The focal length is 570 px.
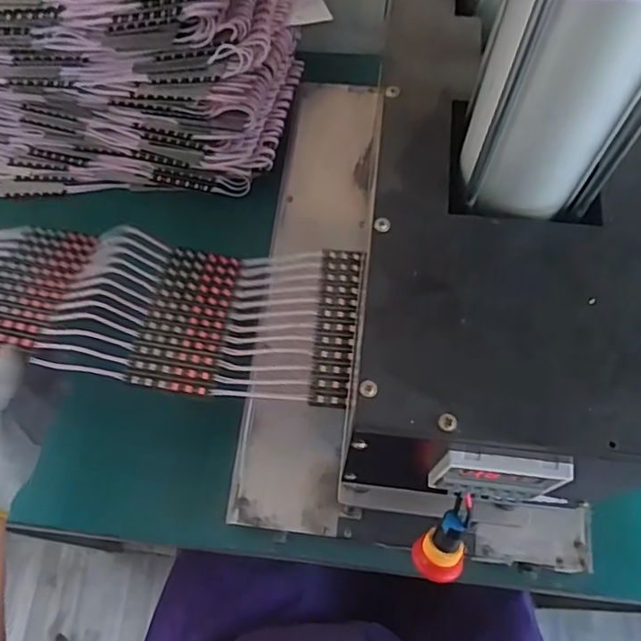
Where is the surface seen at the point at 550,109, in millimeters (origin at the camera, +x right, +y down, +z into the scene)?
(83, -75, 221)

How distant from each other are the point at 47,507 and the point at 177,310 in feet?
0.76

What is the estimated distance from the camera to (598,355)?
8.91 inches

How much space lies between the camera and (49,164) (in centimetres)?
70.0

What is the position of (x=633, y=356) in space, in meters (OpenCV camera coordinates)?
(0.119, 0.015, 0.226)

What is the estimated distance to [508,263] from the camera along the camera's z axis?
244 millimetres

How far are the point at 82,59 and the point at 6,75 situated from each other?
8.7cm

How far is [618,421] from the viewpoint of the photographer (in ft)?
0.71

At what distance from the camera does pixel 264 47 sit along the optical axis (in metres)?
0.57

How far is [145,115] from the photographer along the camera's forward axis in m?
0.63

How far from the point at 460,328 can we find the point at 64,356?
37.1 cm

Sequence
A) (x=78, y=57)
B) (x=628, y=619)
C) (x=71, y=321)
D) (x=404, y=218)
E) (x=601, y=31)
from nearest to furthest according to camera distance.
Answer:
1. (x=601, y=31)
2. (x=404, y=218)
3. (x=71, y=321)
4. (x=78, y=57)
5. (x=628, y=619)

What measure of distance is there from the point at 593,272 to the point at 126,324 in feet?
1.28

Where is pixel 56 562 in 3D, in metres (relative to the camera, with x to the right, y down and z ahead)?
(-0.574, 0.526, 1.174)

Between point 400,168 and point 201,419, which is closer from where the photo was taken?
point 400,168

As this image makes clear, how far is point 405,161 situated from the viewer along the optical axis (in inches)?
10.49

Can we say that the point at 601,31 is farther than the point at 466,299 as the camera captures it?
No

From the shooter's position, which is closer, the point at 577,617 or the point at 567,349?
the point at 567,349

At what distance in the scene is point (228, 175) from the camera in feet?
2.23

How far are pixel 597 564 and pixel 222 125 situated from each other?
0.58 m

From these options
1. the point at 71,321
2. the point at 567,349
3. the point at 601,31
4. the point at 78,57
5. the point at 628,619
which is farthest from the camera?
the point at 628,619

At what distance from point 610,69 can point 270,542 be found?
1.455 feet

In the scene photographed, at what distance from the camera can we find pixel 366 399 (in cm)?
21.9
